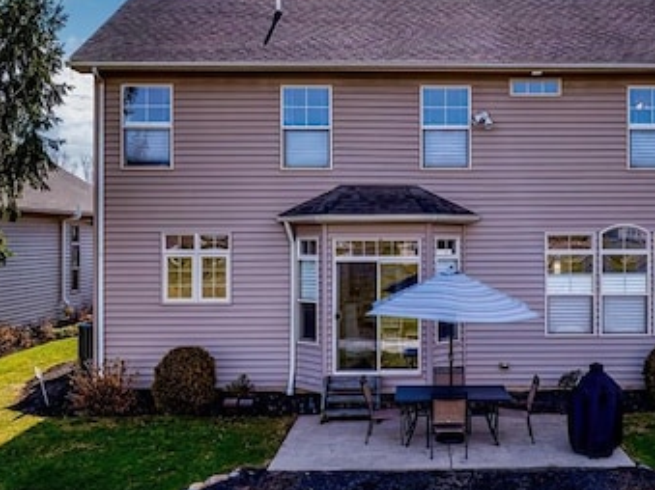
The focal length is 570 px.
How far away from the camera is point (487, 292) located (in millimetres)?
7528

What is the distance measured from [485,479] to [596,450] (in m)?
1.64

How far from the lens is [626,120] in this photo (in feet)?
32.6

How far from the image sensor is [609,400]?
7119mm

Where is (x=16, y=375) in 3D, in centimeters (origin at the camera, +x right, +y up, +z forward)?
(-634, -272, 1360)

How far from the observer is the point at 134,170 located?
37.6ft

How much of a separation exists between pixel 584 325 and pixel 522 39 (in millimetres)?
5624

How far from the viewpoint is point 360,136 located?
35.6 feet

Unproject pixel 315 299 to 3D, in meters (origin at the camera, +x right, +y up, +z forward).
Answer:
(-0.14, -0.98, 10.55)

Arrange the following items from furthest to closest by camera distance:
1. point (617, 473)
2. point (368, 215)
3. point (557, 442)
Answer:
1. point (368, 215)
2. point (557, 442)
3. point (617, 473)

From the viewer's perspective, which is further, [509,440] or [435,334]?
[435,334]

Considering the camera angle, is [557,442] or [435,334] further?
[435,334]

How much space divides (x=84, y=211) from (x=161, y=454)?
43.4ft

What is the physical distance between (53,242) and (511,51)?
50.5ft

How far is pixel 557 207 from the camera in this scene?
33.4ft

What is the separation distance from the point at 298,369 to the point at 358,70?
5.62 m

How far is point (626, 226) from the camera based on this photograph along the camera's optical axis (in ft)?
32.6

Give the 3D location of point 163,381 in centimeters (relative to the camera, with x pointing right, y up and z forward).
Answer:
(-265, -229, 1043)

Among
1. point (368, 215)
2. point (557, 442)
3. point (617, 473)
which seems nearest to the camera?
point (617, 473)

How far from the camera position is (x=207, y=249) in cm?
1127

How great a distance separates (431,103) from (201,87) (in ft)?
14.1

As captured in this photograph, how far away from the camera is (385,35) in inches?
437

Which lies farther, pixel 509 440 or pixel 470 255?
pixel 470 255
